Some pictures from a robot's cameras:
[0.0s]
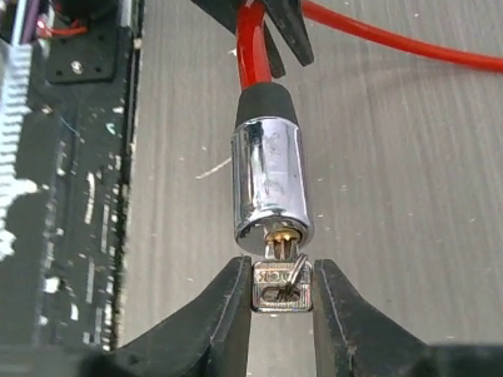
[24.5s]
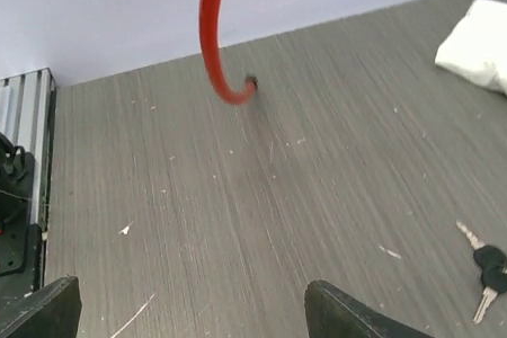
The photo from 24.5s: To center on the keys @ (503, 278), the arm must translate right.
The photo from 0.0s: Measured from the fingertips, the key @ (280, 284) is 0.8 cm away.
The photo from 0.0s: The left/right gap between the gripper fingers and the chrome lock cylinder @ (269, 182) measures 0.4 cm to the left.
